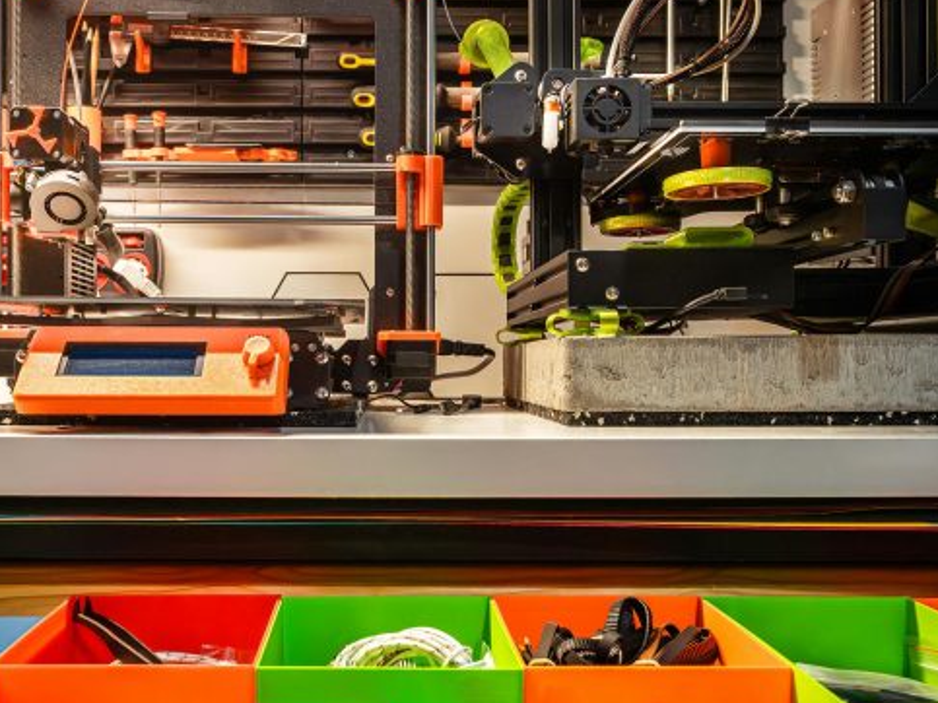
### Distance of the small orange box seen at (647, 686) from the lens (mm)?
I'd say 412 millimeters.

